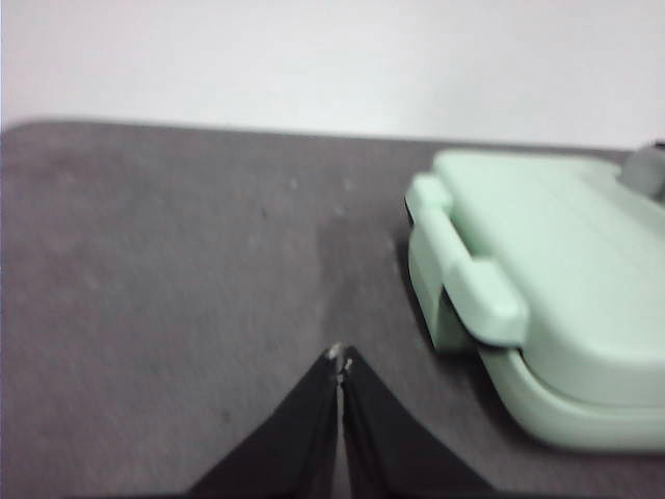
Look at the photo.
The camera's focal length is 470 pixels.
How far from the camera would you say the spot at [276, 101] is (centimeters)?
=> 68.2
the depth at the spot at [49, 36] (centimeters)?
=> 61.3
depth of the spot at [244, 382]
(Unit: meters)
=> 0.272
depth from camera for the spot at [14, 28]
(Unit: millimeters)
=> 604
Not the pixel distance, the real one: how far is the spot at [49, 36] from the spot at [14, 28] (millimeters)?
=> 44
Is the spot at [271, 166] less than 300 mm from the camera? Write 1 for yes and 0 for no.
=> 0
